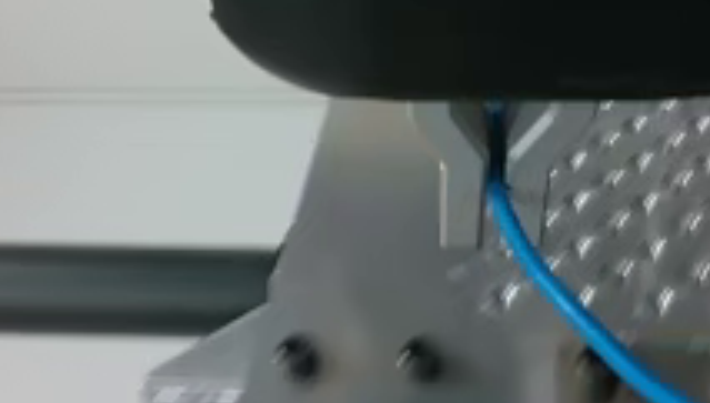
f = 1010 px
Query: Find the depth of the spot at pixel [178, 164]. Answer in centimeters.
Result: 148.7
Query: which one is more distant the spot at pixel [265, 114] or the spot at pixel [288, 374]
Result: spot at pixel [265, 114]
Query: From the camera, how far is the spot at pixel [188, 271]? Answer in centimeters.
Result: 32.7
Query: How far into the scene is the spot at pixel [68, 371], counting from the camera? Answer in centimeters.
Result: 115.2
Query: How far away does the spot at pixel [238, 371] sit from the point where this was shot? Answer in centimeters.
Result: 27.1
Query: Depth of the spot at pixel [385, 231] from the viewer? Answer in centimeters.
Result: 29.0
